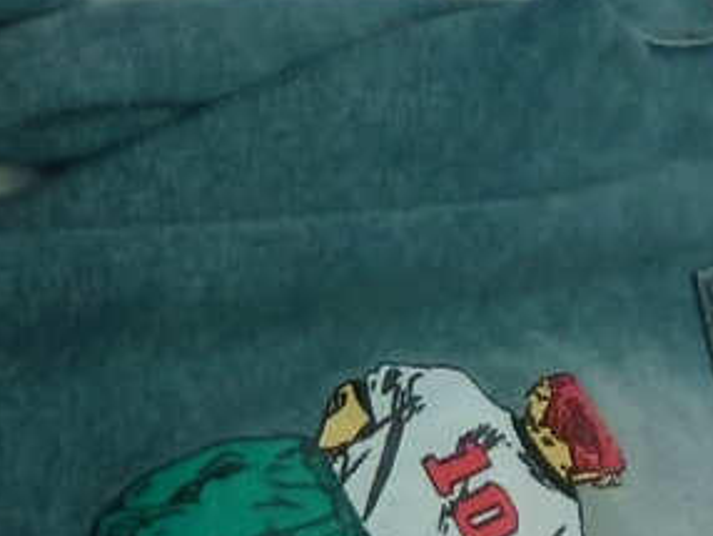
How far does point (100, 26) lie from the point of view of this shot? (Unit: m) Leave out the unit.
0.251

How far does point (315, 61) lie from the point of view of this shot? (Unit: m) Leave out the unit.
0.290

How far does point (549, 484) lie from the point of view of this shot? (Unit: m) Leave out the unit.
0.309

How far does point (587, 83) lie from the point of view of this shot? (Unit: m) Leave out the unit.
0.354

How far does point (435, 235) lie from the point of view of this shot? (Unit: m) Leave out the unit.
0.284

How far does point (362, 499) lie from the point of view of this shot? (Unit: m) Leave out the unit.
0.269

